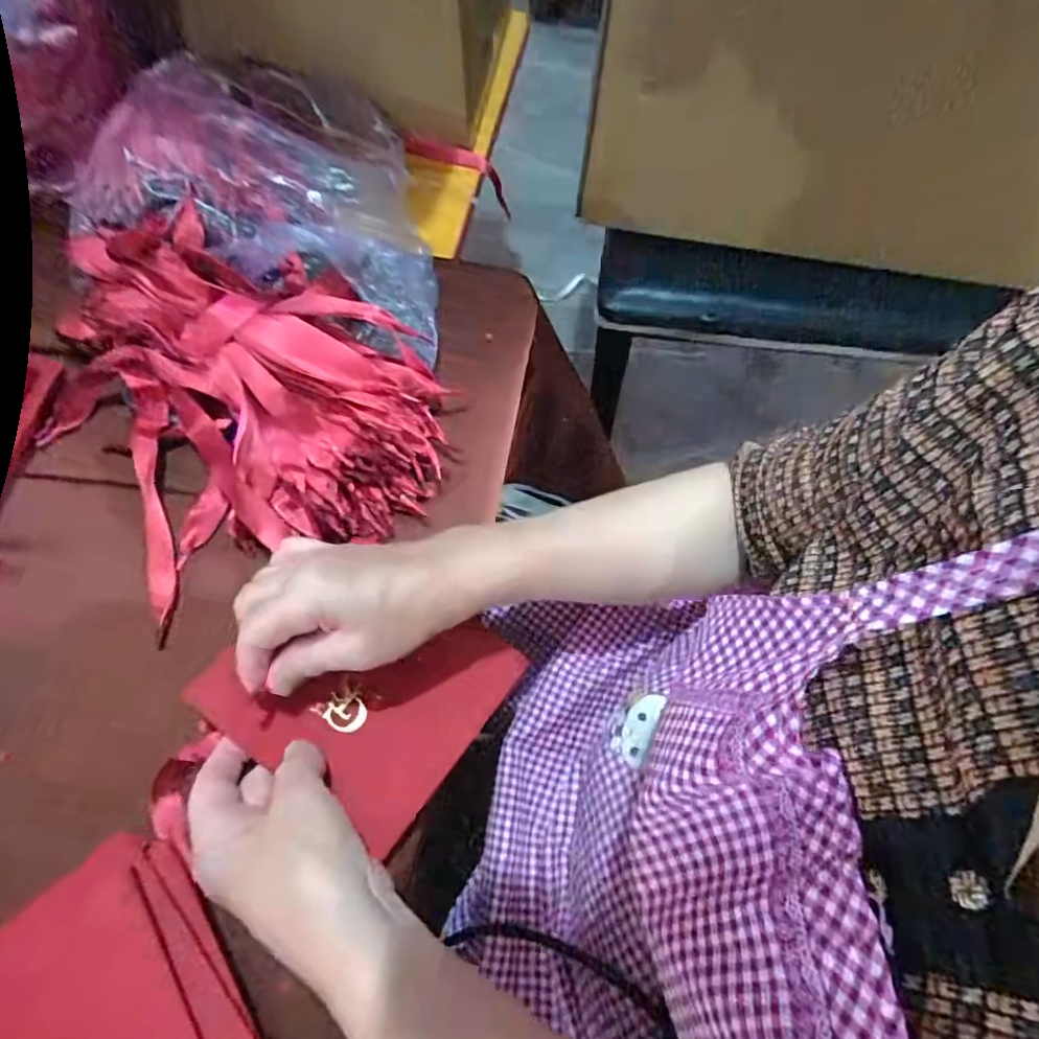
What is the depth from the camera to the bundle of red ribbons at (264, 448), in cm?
43.9
